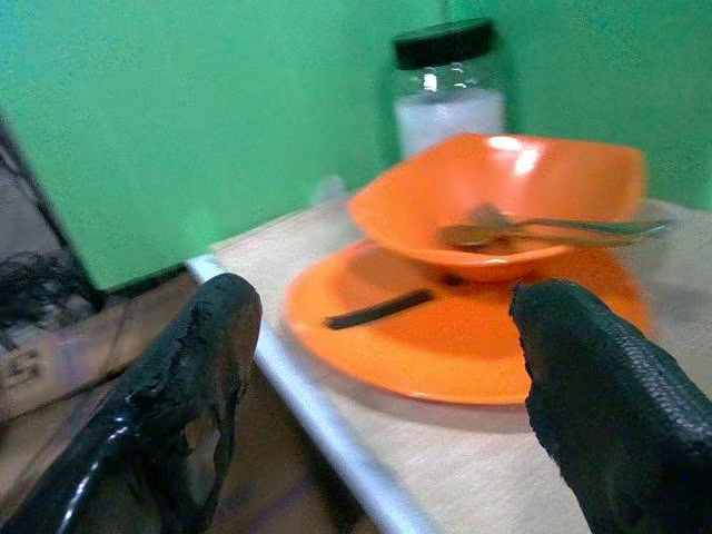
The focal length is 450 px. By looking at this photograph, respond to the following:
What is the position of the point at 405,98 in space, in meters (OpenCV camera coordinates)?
(0.050, -0.165, 0.451)

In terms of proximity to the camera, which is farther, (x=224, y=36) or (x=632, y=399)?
(x=224, y=36)

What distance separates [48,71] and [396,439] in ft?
1.34

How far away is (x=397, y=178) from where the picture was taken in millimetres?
374

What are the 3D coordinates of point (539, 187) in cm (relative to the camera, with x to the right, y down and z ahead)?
(14.1, -5.8, 34.5)

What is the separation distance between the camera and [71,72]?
386 millimetres

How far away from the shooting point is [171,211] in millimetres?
453

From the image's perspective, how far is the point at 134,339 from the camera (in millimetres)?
712

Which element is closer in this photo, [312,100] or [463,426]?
[463,426]

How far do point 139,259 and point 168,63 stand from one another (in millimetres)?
191

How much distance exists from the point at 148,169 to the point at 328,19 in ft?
0.76

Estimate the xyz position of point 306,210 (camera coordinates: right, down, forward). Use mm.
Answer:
(-55, -58, 503)

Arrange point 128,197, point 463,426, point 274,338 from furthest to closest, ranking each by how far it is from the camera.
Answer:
point 128,197 > point 274,338 > point 463,426

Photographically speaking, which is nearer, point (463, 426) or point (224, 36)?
point (463, 426)

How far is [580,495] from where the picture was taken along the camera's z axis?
0.08 metres

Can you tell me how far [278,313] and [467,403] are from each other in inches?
6.90

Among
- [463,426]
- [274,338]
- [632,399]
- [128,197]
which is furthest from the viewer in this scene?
[128,197]

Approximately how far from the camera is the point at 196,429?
0.217ft

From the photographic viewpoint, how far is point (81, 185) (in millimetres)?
416

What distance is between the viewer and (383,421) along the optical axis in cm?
24.0

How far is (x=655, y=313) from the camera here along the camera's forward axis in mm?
268

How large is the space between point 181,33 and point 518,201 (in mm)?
334
